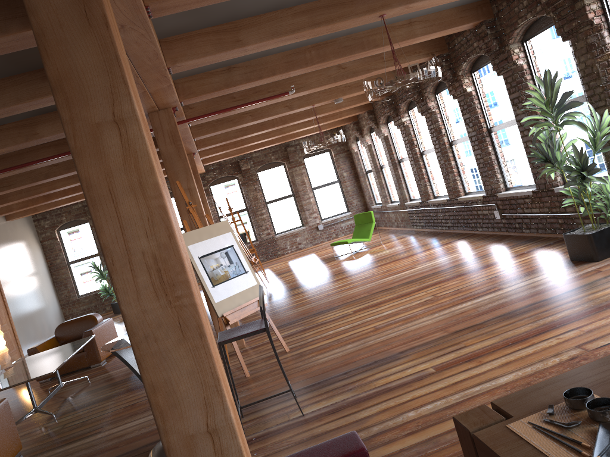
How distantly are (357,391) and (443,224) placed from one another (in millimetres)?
7401

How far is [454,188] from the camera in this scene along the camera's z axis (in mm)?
10047

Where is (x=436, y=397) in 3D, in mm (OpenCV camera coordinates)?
(890, 1308, 3559)

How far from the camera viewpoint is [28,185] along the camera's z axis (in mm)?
9001

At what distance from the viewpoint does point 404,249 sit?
10265mm

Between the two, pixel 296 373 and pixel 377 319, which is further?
pixel 377 319

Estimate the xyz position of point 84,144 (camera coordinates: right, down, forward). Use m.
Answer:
(-0.86, -0.23, 2.07)

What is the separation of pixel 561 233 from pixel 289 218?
383 inches

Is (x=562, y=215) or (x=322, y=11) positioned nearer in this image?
(x=322, y=11)

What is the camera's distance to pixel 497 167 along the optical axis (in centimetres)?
850

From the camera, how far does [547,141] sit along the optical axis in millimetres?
6053

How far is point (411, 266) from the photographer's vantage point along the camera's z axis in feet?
27.3

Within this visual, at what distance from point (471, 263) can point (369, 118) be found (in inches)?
252

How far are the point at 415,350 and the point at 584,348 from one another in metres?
1.38

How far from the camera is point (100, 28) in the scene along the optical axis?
209 cm

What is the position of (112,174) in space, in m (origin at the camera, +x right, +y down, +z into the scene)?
(-0.76, -0.12, 2.08)

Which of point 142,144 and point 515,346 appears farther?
point 515,346

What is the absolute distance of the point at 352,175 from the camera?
53.4ft

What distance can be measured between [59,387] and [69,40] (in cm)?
609

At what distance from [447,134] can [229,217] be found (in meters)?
7.86

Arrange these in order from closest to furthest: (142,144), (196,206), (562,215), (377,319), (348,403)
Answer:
(142,144) < (348,403) < (377,319) < (196,206) < (562,215)

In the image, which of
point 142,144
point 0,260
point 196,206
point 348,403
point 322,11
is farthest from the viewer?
point 0,260

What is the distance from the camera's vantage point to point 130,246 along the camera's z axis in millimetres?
2080
